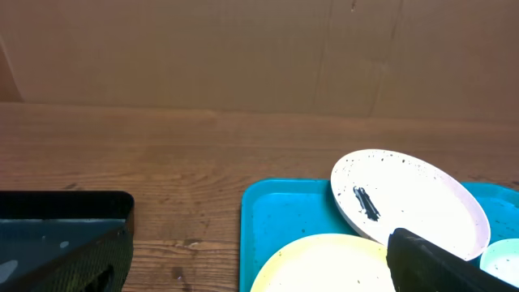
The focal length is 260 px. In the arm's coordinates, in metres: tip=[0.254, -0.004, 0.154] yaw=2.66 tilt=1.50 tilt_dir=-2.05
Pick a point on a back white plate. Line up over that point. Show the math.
Back white plate: at (409, 202)
Going straight down, the gripper lands: below the picture
Error right in the picture ≈ 0.210 m
Error up in the picture ≈ 0.202 m
Picture right, in the arm's axes = (cos(yaw), sin(yaw)) = (cos(2.66), sin(2.66)) = (-0.886, 0.463)
Picture up, in the arm's axes = (-sin(yaw), cos(yaw)) = (-0.463, -0.886)
Move = error right * picture right + error up * picture up = 0.210 * (-0.886, 0.463) + 0.202 * (-0.463, -0.886) = (-0.280, -0.082) m
Target = tip + move = (0.254, -0.004) + (-0.280, -0.082) = (-0.026, -0.086) m
Distance to move = sqrt((-0.280)^2 + (-0.082)^2) = 0.292 m
Lined up already (within 0.02 m)? 0.292 >= 0.02, so no
